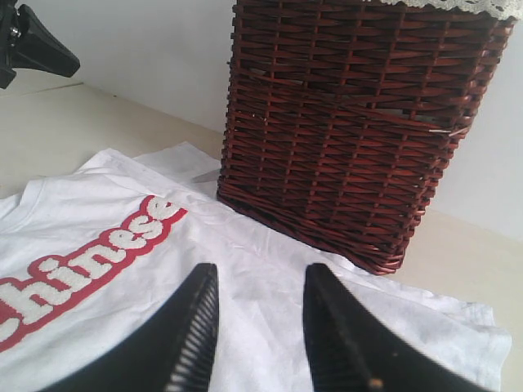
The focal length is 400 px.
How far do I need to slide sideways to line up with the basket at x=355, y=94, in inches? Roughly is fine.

Around 4in right.

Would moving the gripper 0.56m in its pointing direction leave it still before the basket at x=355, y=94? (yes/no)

No

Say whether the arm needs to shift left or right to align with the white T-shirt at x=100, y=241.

Left, no doubt.

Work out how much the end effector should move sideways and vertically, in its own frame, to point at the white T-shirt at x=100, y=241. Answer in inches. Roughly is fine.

Go 7in left and 6in down.

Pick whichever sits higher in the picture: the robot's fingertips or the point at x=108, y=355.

In the picture, the robot's fingertips appear higher than the point at x=108, y=355.

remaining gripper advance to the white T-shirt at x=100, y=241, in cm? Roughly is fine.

30cm ahead.

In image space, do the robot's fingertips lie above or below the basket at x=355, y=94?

The robot's fingertips appear below the basket at x=355, y=94 in the photo.

